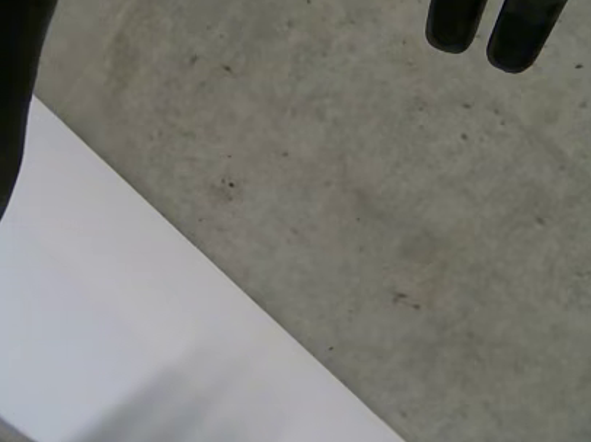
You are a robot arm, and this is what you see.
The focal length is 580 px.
Operator: Which is the closer of the two, the table at [159, 342] or the surface at [393, 399]?
Robot: the table at [159, 342]
Operator: I'd like the distance from the camera to the grey concrete at [478, 284].
Robot: 0.538 meters
Operator: I'm wondering how far the grey concrete at [478, 284] is from the surface at [339, 183].
Robot: 0.159 meters
Operator: The surface at [537, 198] closer than 0.3 meters to the lens? Return a boolean.
Robot: false
Operator: What's the camera's distance to the surface at [339, 183]?
Robot: 0.560 meters
